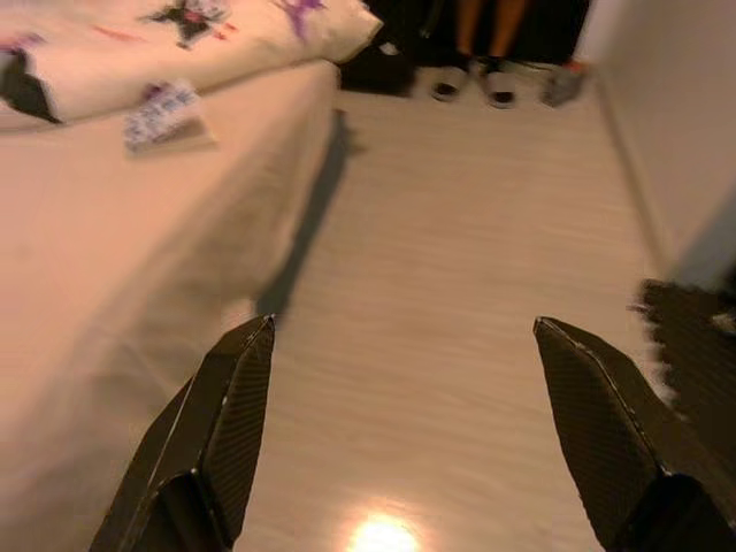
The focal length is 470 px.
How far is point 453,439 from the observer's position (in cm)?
87.2

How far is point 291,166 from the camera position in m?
0.934

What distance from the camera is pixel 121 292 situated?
21.80 inches

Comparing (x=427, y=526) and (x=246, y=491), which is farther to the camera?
(x=427, y=526)

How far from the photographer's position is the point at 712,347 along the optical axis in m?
0.999

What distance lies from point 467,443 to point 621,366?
0.848m

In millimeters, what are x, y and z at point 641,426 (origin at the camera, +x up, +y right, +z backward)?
(-24, 42, -73)

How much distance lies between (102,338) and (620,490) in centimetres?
55.8

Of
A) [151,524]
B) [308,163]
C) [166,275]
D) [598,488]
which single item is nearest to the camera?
[151,524]

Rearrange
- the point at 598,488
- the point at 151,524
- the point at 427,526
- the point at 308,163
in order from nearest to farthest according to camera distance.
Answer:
1. the point at 151,524
2. the point at 598,488
3. the point at 427,526
4. the point at 308,163

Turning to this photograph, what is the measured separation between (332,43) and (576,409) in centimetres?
112.3

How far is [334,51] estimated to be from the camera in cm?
108.9

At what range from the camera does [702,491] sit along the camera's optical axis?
0.207 feet

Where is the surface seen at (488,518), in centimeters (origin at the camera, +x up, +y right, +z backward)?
(-41.6, 20.4, -79.7)

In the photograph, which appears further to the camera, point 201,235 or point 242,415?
point 201,235

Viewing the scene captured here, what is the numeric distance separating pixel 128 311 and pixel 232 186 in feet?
0.935

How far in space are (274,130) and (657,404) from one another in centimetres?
87.6

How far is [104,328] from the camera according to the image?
52.5 cm

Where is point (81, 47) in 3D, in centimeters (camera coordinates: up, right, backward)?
(41.7, -53.3, -87.6)

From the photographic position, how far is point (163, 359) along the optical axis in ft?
2.017

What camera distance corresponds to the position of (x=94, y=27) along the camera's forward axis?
3.220 ft

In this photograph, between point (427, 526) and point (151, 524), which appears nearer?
point (151, 524)

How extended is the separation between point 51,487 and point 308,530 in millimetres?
437
